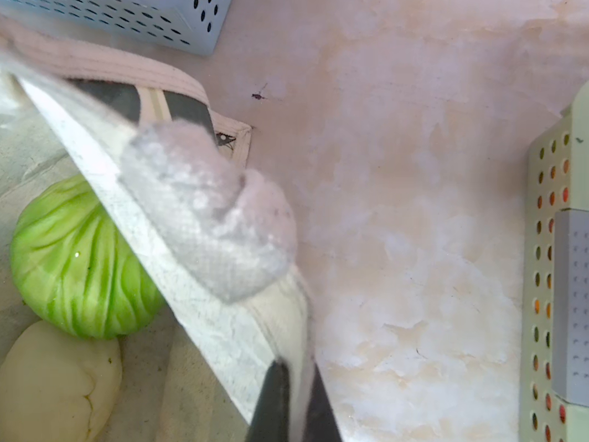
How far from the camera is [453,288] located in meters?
0.259

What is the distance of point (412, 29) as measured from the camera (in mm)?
275

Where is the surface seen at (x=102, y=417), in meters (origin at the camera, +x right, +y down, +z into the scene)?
(-0.114, 0.107, 0.235)

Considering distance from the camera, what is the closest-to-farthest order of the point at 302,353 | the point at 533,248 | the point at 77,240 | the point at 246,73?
the point at 302,353, the point at 77,240, the point at 533,248, the point at 246,73

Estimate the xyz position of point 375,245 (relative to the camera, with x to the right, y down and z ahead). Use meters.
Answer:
(0.057, 0.014, 0.268)

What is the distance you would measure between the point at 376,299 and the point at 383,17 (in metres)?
0.202

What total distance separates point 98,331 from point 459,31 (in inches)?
12.16

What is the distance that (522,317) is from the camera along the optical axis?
0.251 meters

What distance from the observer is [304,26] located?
11.32 inches

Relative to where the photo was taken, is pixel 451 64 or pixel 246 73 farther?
pixel 246 73

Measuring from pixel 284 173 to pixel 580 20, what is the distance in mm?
243

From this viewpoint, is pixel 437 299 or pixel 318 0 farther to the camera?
pixel 318 0

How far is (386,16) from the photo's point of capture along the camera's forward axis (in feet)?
0.914

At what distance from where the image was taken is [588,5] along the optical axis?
258 millimetres

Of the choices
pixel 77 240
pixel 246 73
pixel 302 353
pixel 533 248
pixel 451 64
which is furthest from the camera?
pixel 246 73

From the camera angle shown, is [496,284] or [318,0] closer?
[496,284]

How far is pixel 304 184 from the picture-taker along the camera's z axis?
0.914 feet

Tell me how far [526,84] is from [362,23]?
12.8cm

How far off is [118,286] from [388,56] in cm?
23.7

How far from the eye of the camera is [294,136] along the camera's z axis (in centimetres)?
28.2

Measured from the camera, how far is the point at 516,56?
10.34 inches

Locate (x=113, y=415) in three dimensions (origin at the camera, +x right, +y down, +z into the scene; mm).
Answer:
(-115, 113, 252)

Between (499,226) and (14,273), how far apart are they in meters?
0.295
